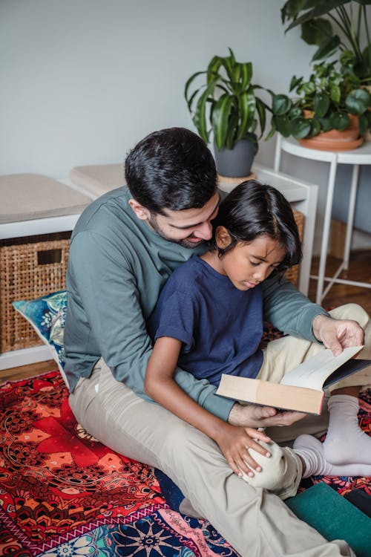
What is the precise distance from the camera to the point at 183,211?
1.28m

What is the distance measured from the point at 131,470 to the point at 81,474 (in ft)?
0.37

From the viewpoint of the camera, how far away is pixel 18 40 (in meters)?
2.06

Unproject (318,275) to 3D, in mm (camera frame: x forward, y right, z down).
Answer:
(2555, 515, -10)

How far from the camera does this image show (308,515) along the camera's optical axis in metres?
1.33

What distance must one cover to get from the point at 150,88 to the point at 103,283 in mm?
1218

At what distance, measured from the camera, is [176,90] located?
2.41 metres

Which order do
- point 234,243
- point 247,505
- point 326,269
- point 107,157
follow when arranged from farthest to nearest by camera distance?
point 326,269
point 107,157
point 234,243
point 247,505

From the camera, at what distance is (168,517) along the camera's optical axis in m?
1.35

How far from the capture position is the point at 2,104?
2.10 m

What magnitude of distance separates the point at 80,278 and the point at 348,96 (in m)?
1.26

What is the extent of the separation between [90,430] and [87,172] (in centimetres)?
93

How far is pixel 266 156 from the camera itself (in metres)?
2.73

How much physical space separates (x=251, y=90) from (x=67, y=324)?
3.33ft

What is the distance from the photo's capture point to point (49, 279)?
193 cm

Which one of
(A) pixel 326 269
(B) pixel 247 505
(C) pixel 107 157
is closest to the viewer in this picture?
(B) pixel 247 505

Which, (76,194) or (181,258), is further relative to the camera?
(76,194)

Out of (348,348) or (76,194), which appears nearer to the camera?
(348,348)

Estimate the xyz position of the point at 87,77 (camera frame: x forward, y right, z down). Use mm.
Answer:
(2223, -331, -676)

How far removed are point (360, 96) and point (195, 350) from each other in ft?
3.92

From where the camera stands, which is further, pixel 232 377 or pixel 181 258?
pixel 181 258

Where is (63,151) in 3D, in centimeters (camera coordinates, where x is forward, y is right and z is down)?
(227, -42, -44)

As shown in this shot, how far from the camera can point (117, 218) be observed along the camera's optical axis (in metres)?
1.41
